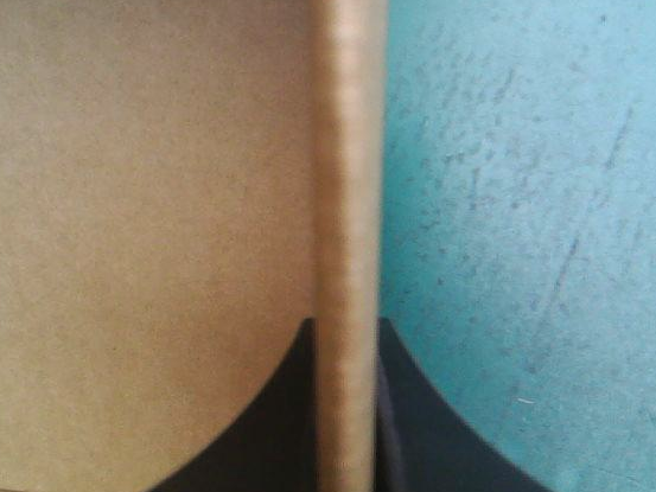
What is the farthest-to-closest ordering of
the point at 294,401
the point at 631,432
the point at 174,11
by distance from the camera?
the point at 631,432
the point at 174,11
the point at 294,401

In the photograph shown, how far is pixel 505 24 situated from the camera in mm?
234

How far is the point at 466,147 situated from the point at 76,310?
154mm

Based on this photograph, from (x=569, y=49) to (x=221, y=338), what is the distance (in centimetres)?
17.7

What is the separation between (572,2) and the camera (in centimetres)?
22.9

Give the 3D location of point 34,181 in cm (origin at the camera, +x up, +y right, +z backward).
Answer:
(1.6, -7.1, -14.5)

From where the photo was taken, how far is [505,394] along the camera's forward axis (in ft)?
0.733

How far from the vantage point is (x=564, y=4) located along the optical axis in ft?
0.753

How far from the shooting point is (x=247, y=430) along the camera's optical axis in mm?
80

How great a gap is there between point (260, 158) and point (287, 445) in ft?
0.245

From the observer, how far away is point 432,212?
0.768 feet

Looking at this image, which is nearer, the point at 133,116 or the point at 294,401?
the point at 294,401

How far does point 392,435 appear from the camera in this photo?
80 mm

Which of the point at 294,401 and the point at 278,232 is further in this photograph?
the point at 278,232

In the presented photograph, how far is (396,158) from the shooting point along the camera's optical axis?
0.783ft

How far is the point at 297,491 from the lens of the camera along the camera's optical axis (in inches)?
2.60

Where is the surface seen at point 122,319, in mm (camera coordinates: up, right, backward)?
(-19, -52, -153)

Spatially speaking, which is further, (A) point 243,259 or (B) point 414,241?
(B) point 414,241

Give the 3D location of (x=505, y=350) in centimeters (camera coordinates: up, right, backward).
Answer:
(-3.9, 6.7, -22.5)

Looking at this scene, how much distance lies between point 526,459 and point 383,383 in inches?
6.04

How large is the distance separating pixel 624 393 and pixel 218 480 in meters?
0.192

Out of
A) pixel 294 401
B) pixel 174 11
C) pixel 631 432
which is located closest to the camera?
pixel 294 401
